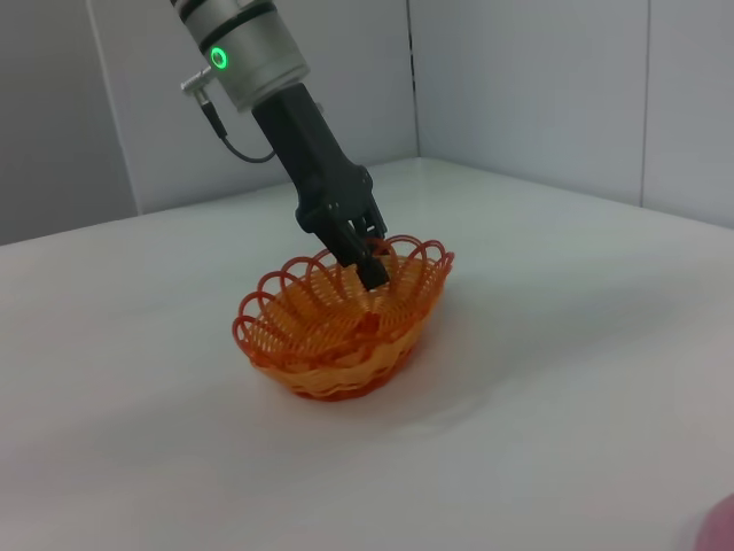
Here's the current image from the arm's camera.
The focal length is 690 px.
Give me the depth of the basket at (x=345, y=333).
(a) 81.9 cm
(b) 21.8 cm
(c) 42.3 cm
(c) 42.3 cm
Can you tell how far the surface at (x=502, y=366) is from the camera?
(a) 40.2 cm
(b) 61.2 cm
(a) 40.2 cm
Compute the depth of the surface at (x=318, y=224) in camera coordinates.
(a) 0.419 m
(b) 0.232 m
(a) 0.419 m
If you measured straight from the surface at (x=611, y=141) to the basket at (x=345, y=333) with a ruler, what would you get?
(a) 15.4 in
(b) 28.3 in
(a) 15.4 in
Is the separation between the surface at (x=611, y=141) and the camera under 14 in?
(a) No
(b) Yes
(a) No
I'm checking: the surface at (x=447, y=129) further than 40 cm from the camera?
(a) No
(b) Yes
(b) Yes
